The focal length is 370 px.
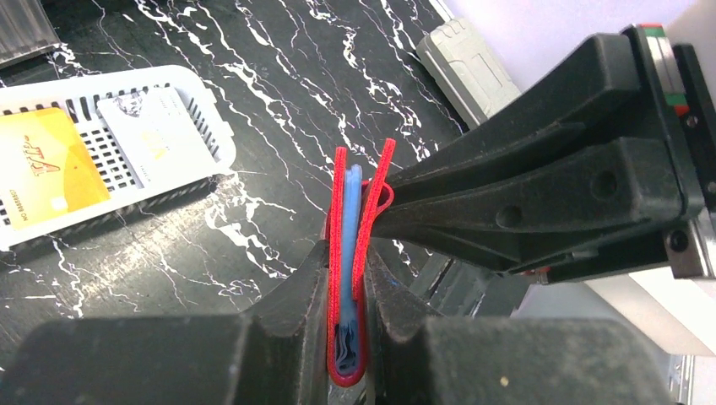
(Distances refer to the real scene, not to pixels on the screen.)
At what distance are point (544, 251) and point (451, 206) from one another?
0.124 feet

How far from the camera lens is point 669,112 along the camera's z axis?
98 millimetres

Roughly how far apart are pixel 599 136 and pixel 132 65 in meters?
0.388

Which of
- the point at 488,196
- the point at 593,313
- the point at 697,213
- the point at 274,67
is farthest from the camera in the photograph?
the point at 593,313

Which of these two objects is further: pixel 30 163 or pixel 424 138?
pixel 424 138

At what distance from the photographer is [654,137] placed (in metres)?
0.099

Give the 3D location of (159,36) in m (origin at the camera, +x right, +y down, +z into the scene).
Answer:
(-0.196, -0.173, 0.368)

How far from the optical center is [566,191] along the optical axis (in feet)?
0.363

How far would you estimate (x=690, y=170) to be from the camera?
0.305ft

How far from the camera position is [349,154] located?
0.448 m

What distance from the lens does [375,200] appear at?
121 millimetres

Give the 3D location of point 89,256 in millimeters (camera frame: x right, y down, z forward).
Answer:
(-209, 40, 289)

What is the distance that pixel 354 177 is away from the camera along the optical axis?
12.3 cm

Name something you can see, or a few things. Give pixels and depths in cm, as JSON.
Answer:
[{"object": "red holder", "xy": [372, 198], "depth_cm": 12.0}, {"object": "blue card", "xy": [349, 224], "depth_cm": 11.7}]

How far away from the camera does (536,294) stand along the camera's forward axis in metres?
0.553

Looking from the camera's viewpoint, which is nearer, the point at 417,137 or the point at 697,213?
the point at 697,213

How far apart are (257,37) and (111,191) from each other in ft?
0.795

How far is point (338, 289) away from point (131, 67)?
353mm
